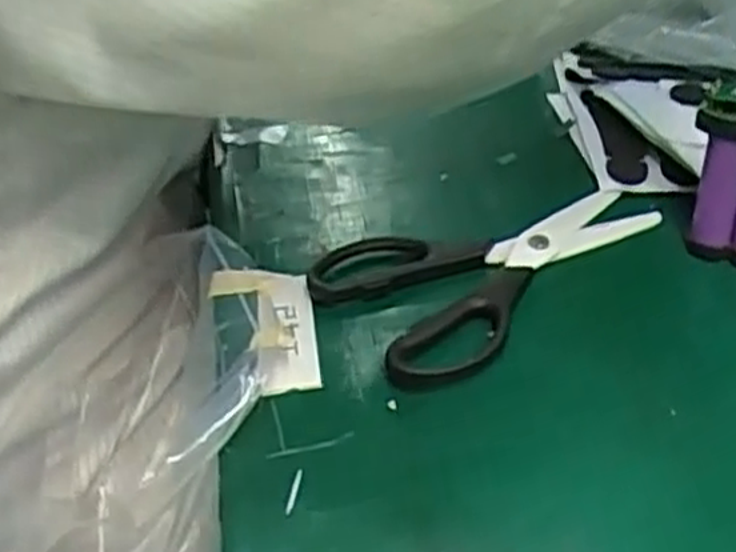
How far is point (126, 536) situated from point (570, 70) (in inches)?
15.27

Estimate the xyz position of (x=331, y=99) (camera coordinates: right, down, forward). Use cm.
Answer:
(-1.4, -7.0, 37.9)

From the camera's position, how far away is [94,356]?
0.562 meters

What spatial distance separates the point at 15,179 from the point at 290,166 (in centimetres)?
15.2

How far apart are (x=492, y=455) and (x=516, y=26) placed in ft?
0.554

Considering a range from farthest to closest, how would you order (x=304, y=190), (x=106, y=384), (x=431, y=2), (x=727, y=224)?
1. (x=106, y=384)
2. (x=304, y=190)
3. (x=727, y=224)
4. (x=431, y=2)

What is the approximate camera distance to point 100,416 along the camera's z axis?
601mm

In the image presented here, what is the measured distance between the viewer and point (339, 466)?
388 millimetres

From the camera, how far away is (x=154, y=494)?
37.4 centimetres

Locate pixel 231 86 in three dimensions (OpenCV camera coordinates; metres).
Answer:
(-0.053, -0.074, 0.379)

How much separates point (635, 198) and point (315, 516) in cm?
26.3

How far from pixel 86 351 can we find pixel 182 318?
7.4 cm

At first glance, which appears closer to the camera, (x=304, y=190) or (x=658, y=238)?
(x=658, y=238)

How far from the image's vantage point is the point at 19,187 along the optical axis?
0.508 m

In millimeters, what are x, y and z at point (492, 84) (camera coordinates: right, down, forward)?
(53, -82, 400)

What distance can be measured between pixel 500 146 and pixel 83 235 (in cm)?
23.8

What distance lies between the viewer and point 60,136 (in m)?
0.470

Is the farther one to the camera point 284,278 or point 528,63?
point 284,278

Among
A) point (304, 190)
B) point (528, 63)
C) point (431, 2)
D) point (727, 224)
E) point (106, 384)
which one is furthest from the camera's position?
point (106, 384)

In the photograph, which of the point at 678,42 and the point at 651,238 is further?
the point at 678,42

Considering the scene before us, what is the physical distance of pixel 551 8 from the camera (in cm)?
34.9

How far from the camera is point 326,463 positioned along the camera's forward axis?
0.390 metres

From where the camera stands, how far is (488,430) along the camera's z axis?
39.2 cm
